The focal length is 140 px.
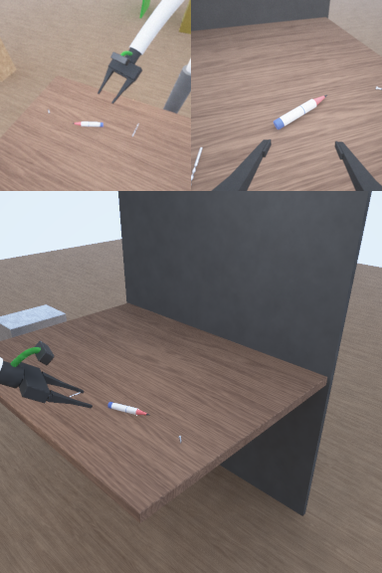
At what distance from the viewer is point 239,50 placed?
0.48 metres

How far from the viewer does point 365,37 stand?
194.5cm

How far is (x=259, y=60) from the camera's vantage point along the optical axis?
0.42 meters

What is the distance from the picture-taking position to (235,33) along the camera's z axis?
596 mm

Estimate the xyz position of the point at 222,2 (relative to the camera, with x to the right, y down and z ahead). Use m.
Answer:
(-0.239, -0.356, 0.593)

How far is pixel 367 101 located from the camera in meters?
0.27

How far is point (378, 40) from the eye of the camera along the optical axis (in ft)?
6.07

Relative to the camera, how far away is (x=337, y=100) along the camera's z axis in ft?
0.92

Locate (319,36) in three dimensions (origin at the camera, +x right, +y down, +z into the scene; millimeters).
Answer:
(126, -221, 528)

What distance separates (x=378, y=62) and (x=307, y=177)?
14.23 inches

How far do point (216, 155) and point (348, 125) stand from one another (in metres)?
0.22

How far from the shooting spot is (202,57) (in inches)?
18.00

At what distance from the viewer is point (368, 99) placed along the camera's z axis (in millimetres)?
274

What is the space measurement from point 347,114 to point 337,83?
3.67 inches

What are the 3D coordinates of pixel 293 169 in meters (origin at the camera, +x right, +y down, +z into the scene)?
(0.010, 0.105, 0.192)
